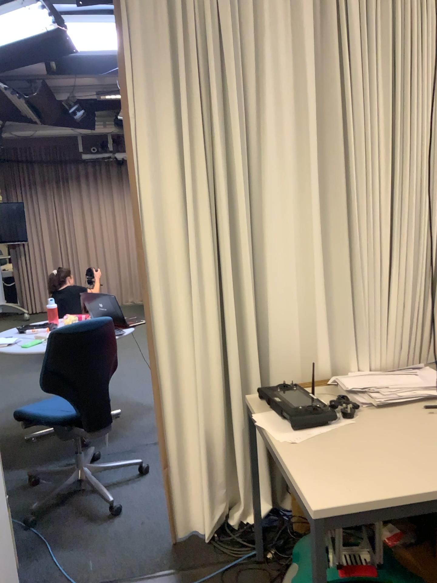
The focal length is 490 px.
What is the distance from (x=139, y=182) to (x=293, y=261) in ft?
2.44

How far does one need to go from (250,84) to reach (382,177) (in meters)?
0.69

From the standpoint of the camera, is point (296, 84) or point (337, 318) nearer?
point (296, 84)

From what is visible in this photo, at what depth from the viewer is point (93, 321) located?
2.49 meters

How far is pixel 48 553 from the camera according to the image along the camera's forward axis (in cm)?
219

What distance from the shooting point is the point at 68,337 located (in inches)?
92.4

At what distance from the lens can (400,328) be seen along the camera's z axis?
7.38 feet

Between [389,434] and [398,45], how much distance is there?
157 cm

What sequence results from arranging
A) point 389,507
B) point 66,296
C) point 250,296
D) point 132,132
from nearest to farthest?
point 389,507, point 132,132, point 250,296, point 66,296

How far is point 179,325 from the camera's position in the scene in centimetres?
210

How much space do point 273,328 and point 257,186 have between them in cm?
62

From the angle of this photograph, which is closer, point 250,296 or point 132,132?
point 132,132

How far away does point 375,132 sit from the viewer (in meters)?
2.07

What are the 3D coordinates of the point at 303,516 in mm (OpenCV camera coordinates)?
(285, 775, 1668)

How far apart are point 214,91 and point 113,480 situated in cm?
212

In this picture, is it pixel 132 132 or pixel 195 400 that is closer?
pixel 132 132

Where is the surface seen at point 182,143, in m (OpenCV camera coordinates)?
(-0.15, -0.59, 1.98)

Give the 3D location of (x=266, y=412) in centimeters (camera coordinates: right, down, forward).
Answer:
(17, 45, 178)

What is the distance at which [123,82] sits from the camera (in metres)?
1.89

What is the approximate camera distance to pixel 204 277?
205 cm

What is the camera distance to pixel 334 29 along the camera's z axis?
2.00m

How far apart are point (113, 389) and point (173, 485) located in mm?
2137

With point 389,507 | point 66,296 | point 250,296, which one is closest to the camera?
point 389,507
